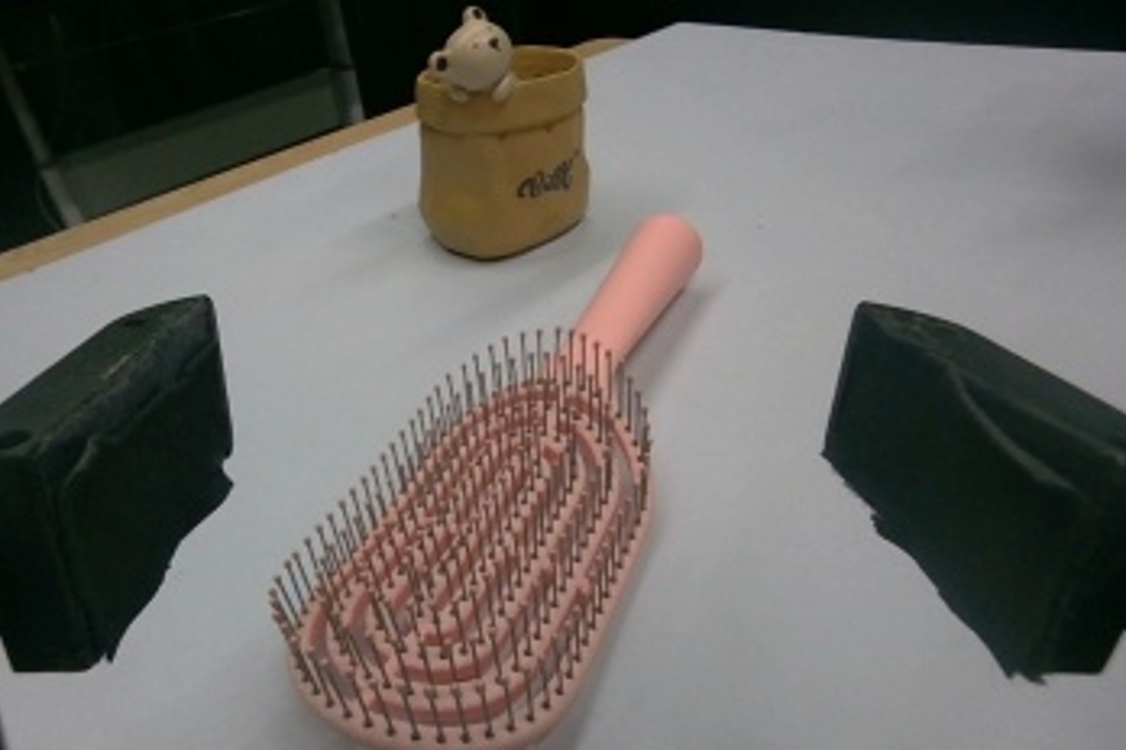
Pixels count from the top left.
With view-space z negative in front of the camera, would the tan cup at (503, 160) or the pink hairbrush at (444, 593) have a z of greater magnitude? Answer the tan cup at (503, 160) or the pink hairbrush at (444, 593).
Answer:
the tan cup
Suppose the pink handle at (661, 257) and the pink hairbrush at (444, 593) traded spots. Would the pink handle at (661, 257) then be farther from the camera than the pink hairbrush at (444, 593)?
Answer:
no
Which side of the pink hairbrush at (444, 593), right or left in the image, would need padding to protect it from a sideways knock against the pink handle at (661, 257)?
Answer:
right
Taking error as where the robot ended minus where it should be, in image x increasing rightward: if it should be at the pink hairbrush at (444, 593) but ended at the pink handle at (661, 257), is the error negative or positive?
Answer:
positive
